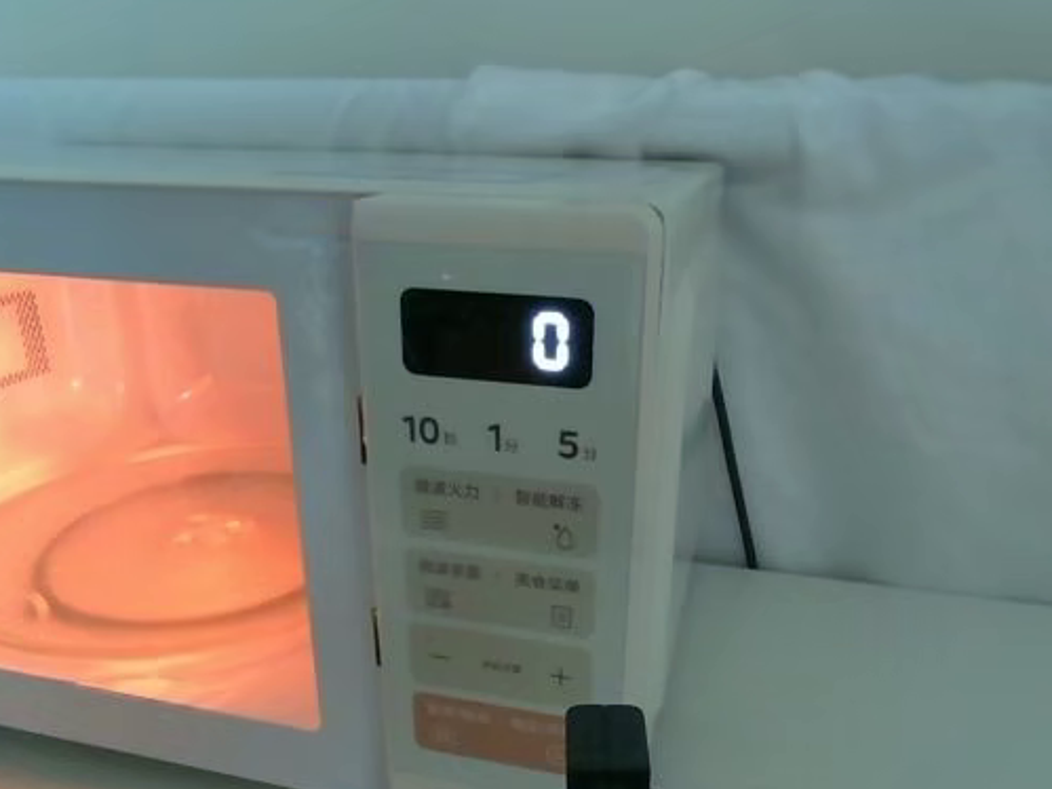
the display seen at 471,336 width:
2.3cm
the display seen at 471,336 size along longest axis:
5.1cm
